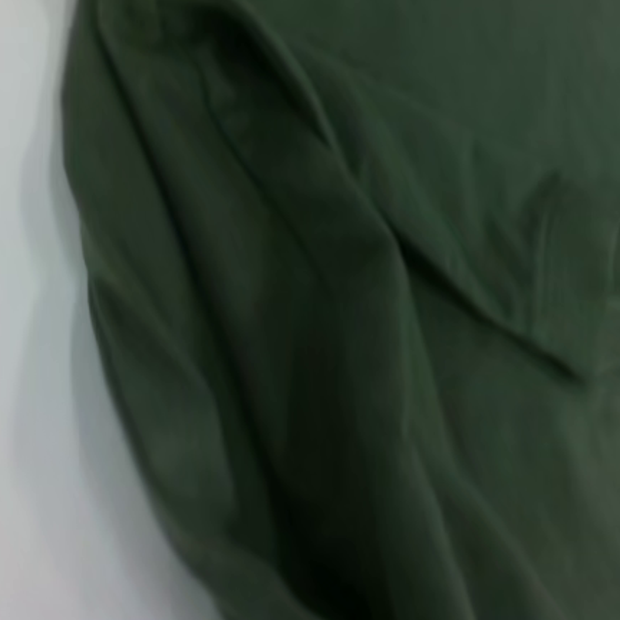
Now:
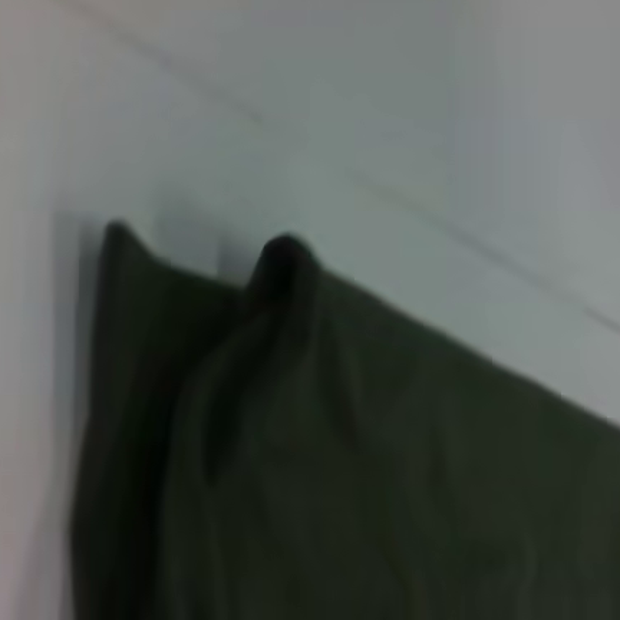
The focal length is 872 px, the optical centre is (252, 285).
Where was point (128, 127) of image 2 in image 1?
out of view
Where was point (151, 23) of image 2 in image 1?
out of view
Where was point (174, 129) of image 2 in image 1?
out of view
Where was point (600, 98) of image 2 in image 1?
out of view
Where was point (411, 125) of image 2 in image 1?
out of view
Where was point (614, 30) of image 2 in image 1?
out of view
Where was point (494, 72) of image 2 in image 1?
out of view
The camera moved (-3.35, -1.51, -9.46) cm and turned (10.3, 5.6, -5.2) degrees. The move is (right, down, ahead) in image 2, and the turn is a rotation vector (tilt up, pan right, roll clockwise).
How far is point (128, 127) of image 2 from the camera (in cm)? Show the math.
Match in image 1: out of view, so can't triangulate
Depth ~ 34.1 cm
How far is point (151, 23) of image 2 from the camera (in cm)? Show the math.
Match in image 1: out of view, so can't triangulate
Depth ~ 37.6 cm
